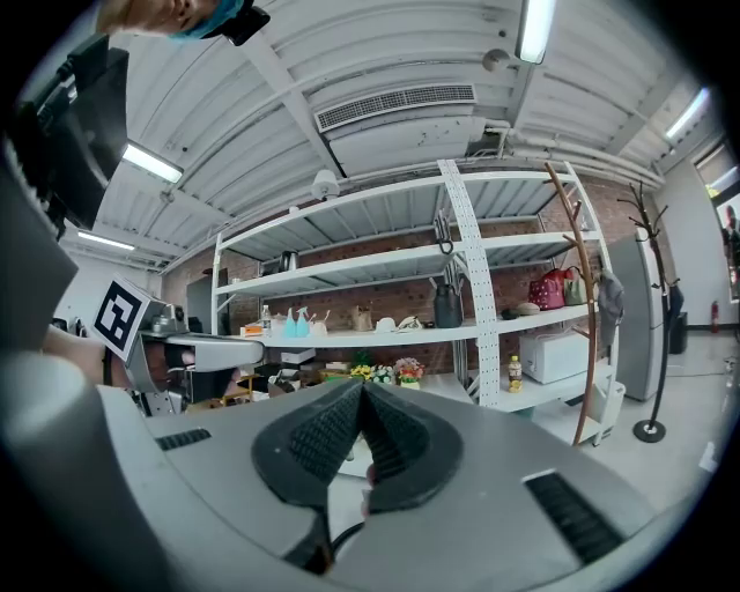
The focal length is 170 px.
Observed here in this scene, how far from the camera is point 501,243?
0.742 metres

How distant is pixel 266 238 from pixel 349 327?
109.4 cm

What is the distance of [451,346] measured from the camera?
1358mm

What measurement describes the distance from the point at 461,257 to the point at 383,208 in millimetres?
624

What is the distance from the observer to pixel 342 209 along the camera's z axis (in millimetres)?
1127

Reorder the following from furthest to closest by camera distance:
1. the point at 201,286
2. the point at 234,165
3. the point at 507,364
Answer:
the point at 201,286 → the point at 234,165 → the point at 507,364

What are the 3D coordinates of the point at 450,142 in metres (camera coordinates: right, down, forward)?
(0.753, -1.374, 1.178)

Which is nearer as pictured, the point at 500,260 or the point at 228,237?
the point at 500,260

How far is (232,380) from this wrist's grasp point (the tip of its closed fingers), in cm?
19.2

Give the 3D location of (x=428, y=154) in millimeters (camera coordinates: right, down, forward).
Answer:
(589, -1341, 1335)

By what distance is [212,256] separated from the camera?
2.405m

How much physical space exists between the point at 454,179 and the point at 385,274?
786 millimetres

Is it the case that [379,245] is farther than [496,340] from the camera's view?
Yes

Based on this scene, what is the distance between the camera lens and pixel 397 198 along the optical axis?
1.041 meters

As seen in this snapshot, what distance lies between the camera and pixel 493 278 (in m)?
1.313

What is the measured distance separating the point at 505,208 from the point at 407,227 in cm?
85.0

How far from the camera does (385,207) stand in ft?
3.742

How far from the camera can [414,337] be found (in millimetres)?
815

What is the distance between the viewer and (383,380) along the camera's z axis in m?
1.059

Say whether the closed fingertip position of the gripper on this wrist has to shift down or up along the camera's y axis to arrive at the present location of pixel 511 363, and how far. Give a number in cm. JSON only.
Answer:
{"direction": "down", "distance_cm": 31.0}

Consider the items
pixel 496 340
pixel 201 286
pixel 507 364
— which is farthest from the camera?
pixel 201 286

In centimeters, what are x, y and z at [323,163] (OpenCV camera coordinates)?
(-48.6, -153.9, 171.6)

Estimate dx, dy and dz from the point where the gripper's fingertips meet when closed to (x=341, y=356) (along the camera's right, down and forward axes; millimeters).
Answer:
(-216, 504, 1490)

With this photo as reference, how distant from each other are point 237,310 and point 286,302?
2.953 ft

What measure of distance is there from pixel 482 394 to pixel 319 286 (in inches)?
53.91

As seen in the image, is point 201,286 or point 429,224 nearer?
point 429,224

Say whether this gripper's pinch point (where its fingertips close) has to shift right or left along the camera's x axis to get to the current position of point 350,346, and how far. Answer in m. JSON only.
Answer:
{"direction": "left", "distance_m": 0.069}
